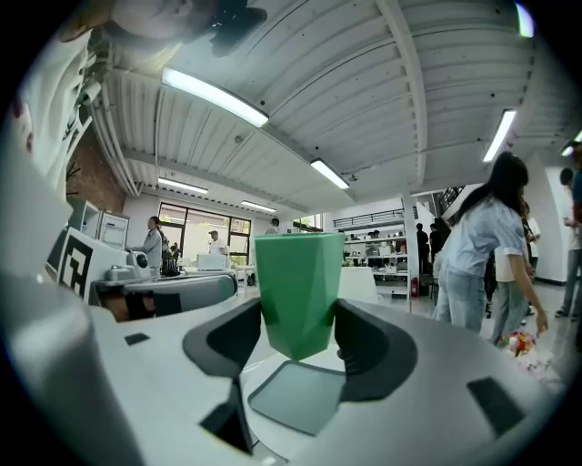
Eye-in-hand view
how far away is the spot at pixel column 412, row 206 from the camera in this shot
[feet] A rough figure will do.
9 feet
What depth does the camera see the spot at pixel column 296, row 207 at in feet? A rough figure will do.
16 feet
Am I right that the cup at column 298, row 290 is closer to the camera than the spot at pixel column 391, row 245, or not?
yes
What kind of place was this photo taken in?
A busy indoor workspace or lab
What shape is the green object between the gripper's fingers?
It is a faceted, cup-like shape that is wider at the top and narrows toward the bottom.
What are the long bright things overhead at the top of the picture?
Ceiling lights
